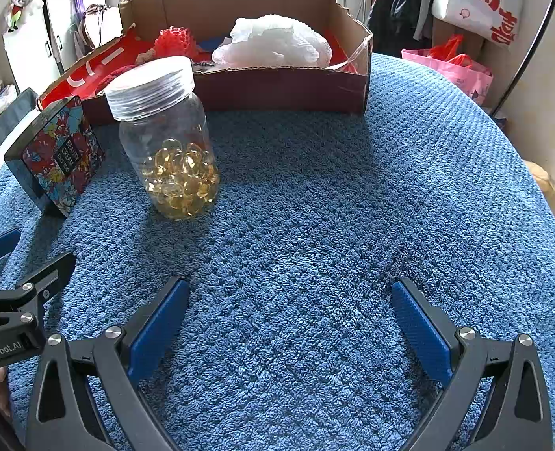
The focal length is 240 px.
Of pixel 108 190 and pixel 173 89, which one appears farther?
pixel 108 190

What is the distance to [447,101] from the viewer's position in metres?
0.20

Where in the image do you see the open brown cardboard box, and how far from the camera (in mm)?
(283, 90), 157 mm

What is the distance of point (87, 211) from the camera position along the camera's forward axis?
0.422 feet

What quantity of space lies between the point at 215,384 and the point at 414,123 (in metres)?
0.23

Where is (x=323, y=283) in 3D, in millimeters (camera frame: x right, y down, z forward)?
(20, 25, 103)

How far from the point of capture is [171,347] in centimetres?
8.8

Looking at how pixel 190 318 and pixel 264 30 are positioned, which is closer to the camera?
pixel 190 318

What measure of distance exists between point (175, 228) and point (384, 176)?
0.12 meters

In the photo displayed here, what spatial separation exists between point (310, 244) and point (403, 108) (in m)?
0.17

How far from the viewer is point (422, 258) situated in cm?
10.6

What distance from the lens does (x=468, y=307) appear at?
88mm

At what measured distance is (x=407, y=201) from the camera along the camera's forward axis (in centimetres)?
12.6

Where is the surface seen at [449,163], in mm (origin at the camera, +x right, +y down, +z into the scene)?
(128, -45, 144)

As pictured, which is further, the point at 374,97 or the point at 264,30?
the point at 374,97

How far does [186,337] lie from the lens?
0.09m

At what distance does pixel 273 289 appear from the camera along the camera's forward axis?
0.10 metres

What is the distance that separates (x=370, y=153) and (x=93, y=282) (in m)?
0.19
